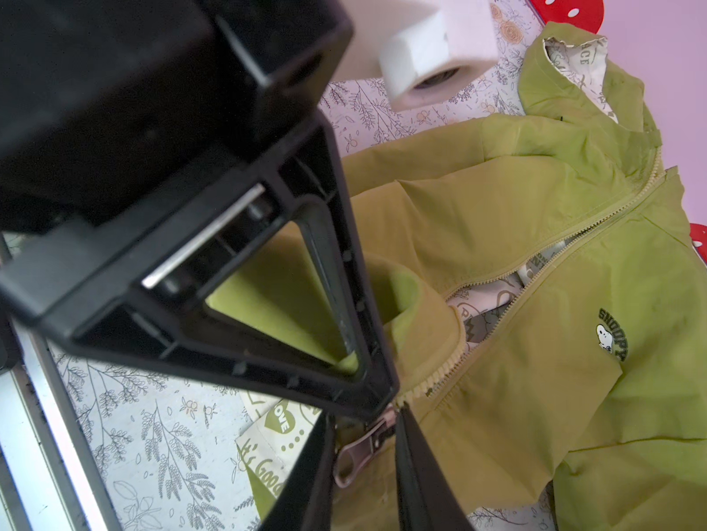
(1) Where along the depth axis is pixel (461, 266), counting from the camera? A rough figure will do.
Solution: 290 mm.
(2) what depth is pixel (306, 498) at
A rough figure will do.
Solution: 63 mm.
(3) Let me know the depth of pixel (420, 373). A rough figure will do.
Solution: 100 mm.
(4) whats closer to the camera pixel (504, 205) or pixel (704, 224)
Solution: Pixel (504, 205).
(5) distance camera pixel (138, 260)
A rough figure will do.
Solution: 55 mm.
